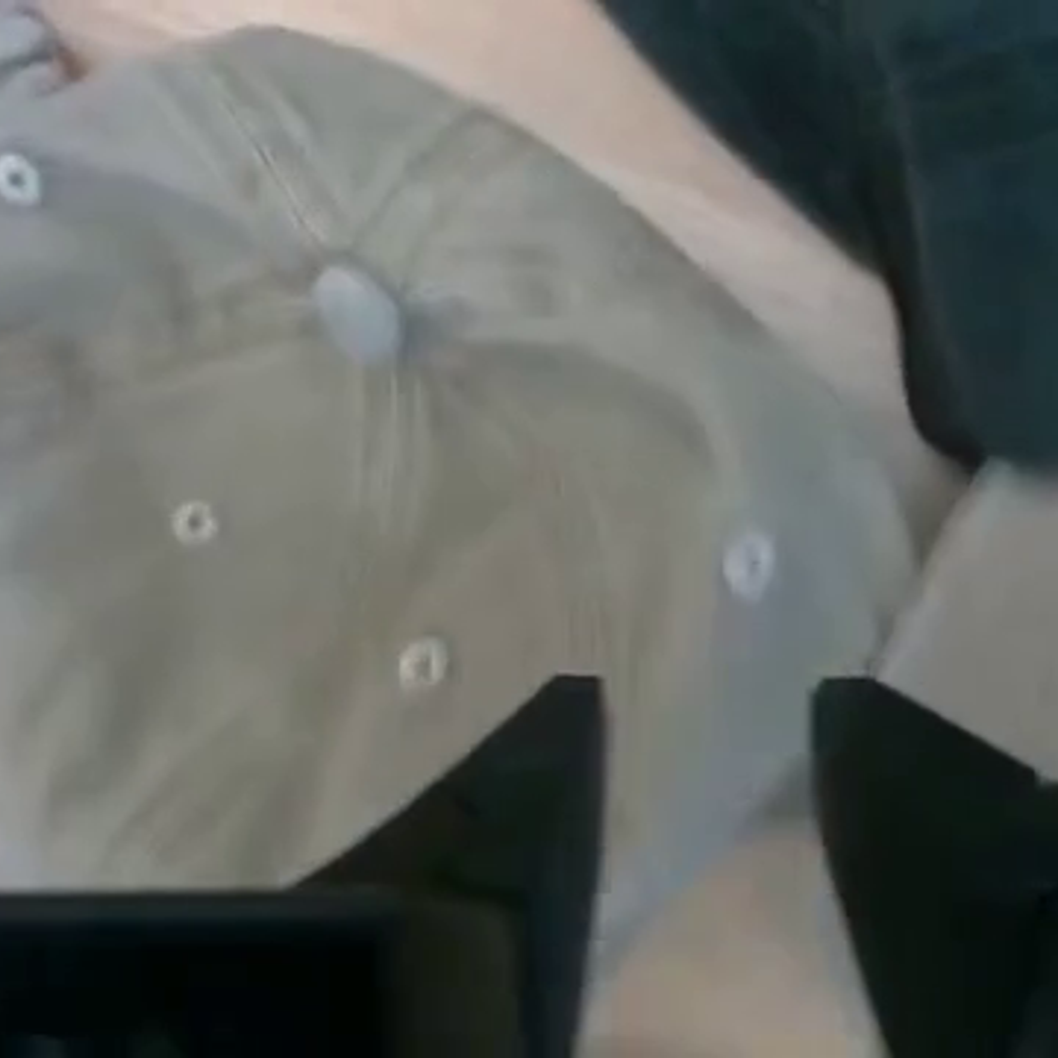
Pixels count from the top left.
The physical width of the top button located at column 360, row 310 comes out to 1.7 cm.
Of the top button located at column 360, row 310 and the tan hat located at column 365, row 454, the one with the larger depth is the tan hat.
